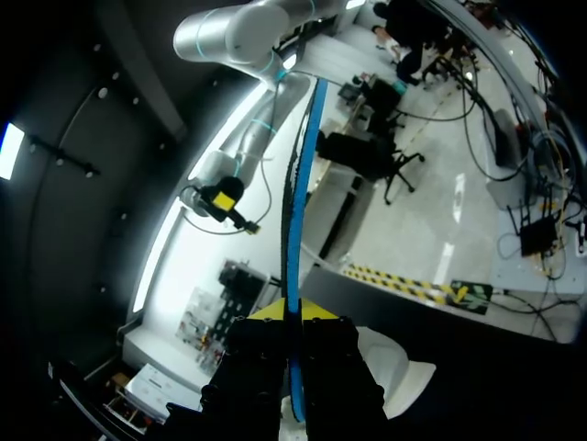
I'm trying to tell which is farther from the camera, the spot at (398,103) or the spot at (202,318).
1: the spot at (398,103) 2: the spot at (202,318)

1

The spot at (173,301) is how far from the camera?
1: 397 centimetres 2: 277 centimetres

2

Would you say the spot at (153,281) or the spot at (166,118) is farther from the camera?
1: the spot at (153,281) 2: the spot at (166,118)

1

